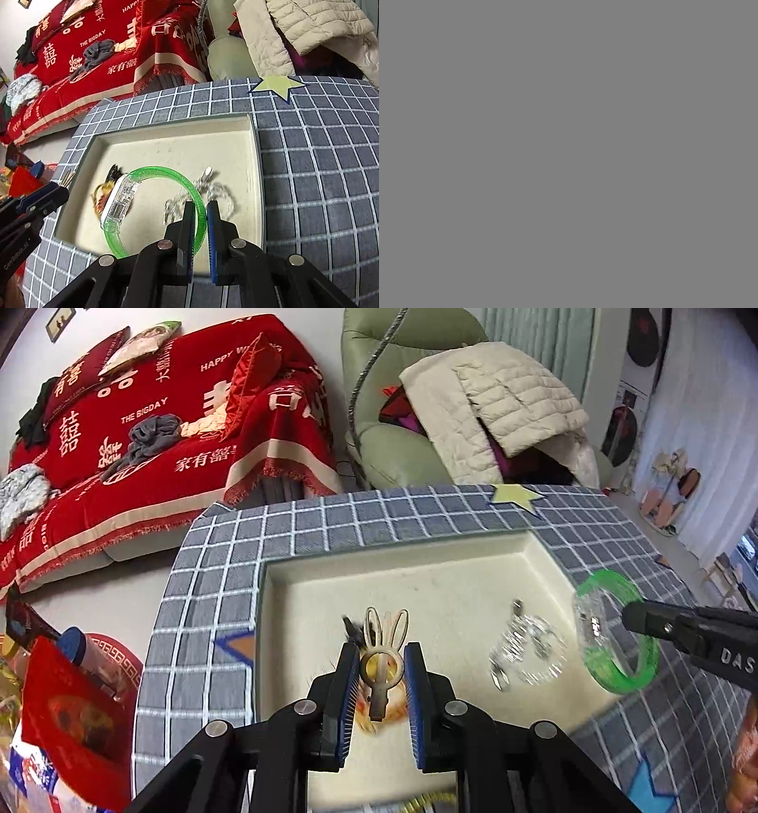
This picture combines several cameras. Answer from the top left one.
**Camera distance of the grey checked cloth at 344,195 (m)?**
It's 0.179 m away.

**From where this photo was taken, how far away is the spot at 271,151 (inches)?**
It's 10.0 in away.

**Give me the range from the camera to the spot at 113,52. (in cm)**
Maybe 117.4 cm.

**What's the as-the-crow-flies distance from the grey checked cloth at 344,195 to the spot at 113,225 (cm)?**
Looks like 25.9 cm.

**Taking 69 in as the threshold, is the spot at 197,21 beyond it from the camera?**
No.

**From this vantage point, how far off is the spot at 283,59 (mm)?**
It's roughly 467 mm from the lens.

